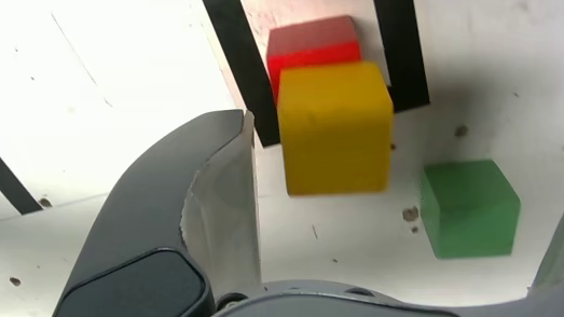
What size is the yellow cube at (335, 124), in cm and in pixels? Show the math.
Actual size ≈ 5.3 cm
Edges: (333, 65), (339, 192)
Size in the image = √((339 - 333)² + (192 - 65)²) = 127 px
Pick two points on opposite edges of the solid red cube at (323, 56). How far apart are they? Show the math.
Actual size ≈ 4.0 cm
Edges: (267, 67), (359, 49)
Size in the image = √((359 - 267)² + (67 - 49)²) = 94 px
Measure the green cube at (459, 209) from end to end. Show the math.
Actual size ≈ 5.3 cm
Edges: (422, 213), (520, 205)
Size in the image = √((520 - 422)² + (213 - 205)²) = 98 px
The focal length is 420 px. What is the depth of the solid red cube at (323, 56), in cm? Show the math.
Depth = focal length · actual size / size in the image = 420 · 4.0 / 94 = 17.9 cm
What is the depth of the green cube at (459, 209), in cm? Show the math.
Depth = focal length · actual size / size in the image = 420 · 5.3 / 98 = 22.7 cm
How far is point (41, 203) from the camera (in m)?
0.299
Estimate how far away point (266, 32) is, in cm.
21.7
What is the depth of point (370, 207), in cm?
27.6
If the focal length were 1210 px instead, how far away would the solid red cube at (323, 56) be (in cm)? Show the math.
Depth = focal length · actual size / size in the image = 1210 · 4.0 / 94 = 51.5 cm
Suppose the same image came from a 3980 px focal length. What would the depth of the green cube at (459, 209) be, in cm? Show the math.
Depth = focal length · actual size / size in the image = 3980 · 5.3 / 98 = 215.2 cm
